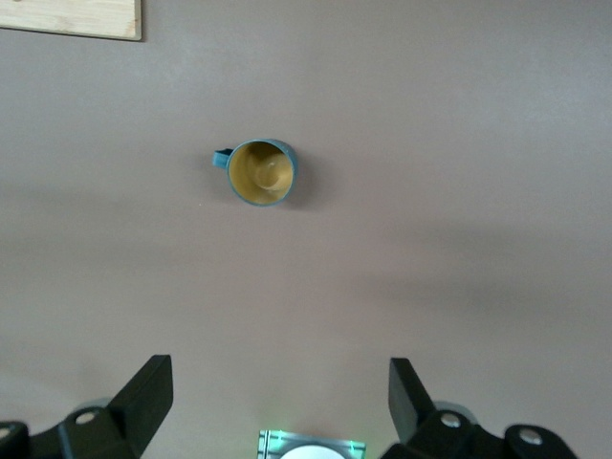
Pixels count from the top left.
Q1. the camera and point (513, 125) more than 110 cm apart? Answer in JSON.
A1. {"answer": false}

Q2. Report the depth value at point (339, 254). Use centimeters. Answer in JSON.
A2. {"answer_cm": 56.9}

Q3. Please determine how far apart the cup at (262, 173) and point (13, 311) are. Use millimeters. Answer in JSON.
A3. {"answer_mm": 503}

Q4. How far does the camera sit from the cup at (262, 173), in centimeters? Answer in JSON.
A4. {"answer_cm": 53.8}

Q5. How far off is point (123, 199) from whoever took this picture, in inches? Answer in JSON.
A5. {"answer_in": 22.3}

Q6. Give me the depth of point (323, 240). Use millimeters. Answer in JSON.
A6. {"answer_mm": 564}

